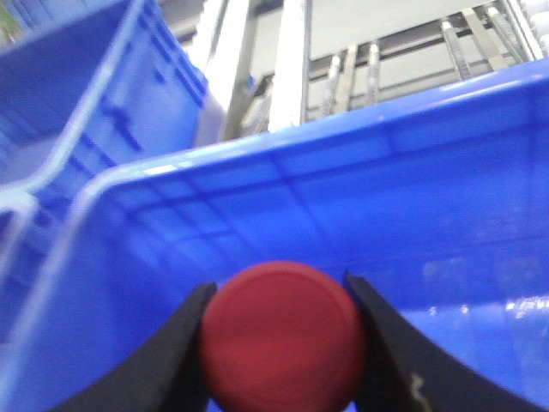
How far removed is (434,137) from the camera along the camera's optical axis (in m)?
0.23

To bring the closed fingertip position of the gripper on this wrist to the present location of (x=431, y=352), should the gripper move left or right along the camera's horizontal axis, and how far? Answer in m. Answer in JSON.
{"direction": "right", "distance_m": 0.028}

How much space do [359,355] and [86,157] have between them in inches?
13.26

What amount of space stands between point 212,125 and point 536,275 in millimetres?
381

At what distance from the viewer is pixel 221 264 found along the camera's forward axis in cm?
37.0

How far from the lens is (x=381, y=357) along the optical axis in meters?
0.08

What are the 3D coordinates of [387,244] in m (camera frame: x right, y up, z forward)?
(0.083, -0.036, 0.317)

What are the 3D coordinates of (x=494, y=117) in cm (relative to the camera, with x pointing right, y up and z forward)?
(10.8, 4.0, 21.1)

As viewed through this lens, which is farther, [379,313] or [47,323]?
[47,323]

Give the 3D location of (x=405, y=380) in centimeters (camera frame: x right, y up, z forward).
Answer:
(2.1, -3.0, 6.8)

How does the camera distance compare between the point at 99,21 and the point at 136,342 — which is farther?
the point at 99,21

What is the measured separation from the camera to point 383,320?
0.292ft

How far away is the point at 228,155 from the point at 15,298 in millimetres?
176

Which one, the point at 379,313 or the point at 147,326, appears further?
the point at 147,326

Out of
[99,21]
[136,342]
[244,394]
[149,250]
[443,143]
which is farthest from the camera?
[99,21]

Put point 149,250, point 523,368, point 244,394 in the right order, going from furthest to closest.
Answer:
point 149,250 → point 523,368 → point 244,394

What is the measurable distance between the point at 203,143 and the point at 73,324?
0.29 m

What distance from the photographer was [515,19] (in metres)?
0.44

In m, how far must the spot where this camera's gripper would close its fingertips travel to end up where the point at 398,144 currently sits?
0.15

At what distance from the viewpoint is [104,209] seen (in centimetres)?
29.4

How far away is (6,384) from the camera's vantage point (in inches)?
8.66

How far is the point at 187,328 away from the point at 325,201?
0.20 meters

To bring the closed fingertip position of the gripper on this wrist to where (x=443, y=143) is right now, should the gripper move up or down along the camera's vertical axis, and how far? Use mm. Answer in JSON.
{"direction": "up", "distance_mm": 60}

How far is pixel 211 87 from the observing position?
0.58m

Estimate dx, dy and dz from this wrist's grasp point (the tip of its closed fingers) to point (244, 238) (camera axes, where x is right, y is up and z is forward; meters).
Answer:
(-0.027, -0.001, 0.213)

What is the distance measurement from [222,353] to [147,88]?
420mm

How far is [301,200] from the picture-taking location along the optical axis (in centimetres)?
28.2
